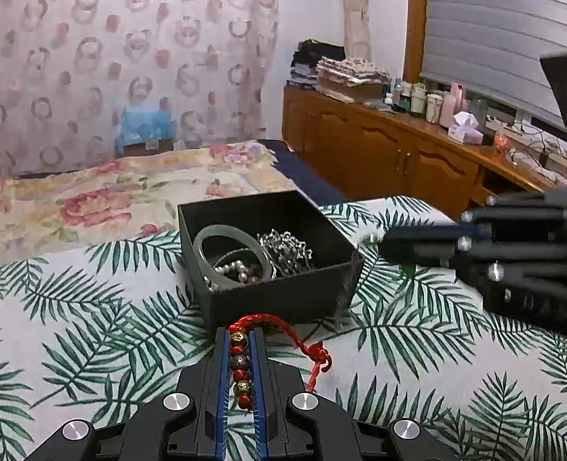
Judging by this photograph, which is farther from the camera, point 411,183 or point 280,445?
point 411,183

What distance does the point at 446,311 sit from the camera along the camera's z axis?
0.30 metres

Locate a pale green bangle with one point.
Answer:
(205, 241)

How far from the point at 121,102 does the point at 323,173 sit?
53.15 inches

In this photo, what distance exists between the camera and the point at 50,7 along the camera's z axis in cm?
118.5

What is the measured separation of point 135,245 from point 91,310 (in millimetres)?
102

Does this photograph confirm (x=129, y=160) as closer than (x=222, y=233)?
No

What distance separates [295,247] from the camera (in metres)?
0.33

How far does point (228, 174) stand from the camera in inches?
49.75

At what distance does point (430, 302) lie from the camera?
306mm

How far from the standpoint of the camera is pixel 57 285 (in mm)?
262

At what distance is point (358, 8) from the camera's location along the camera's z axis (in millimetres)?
1765

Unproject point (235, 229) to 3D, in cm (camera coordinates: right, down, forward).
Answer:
(-4.3, -0.1, 29.4)

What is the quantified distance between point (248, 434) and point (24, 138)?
2.12 meters

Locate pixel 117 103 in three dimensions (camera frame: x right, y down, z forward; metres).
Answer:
(-0.994, -0.808, 1.722)

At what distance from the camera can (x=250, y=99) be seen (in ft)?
6.88

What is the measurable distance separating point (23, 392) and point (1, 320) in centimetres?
9.3

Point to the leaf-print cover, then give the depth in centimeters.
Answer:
(55, 319), 22.7 centimeters

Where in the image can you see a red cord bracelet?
(241,363)

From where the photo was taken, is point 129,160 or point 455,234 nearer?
point 455,234
